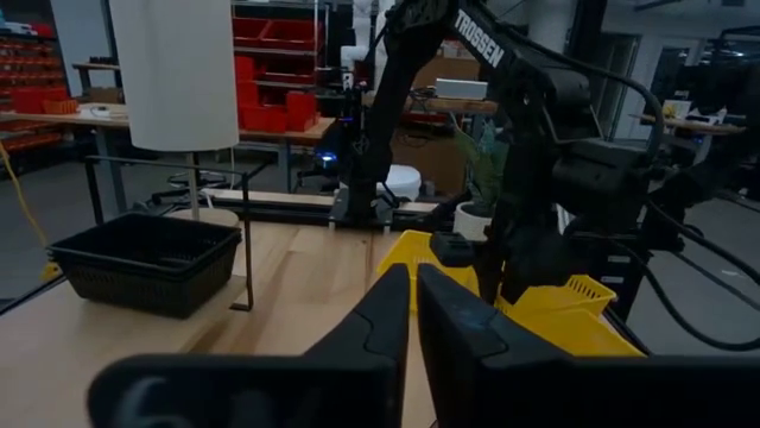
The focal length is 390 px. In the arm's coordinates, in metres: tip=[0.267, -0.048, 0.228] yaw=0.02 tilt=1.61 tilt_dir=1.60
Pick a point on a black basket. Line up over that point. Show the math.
Black basket: pixel (168, 278)
Going straight down, the gripper lands: below the image
Error right in the image ~ -0.204 m
Error up in the image ~ 0.228 m
Image right, in the arm's axes = (cos(yaw), sin(yaw)) = (cos(0.02), sin(0.02)) = (1.000, 0.020)
Image up, in the arm's axes = (-sin(yaw), cos(yaw)) = (-0.020, 1.000)
Move = error right * image right + error up * image up = -0.204 * (1.000, 0.020) + 0.228 * (-0.020, 1.000) = (-0.209, 0.224) m
Goal = tip + move = (0.267, -0.048) + (-0.209, 0.224) = (0.058, 0.176) m
Distance to move = sqrt((-0.209)**2 + 0.224**2) = 0.306 m
Lined up already (within 0.02 m)? 0.306 >= 0.02, so no
